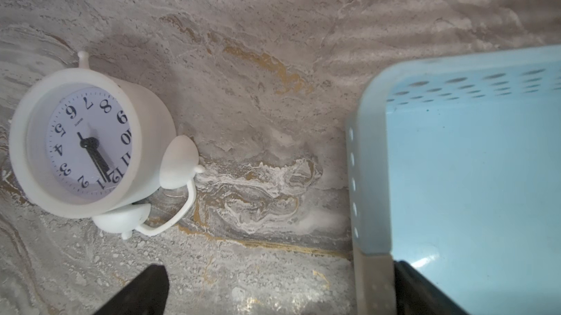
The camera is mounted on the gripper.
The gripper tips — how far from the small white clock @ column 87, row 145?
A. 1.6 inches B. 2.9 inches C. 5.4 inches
C.
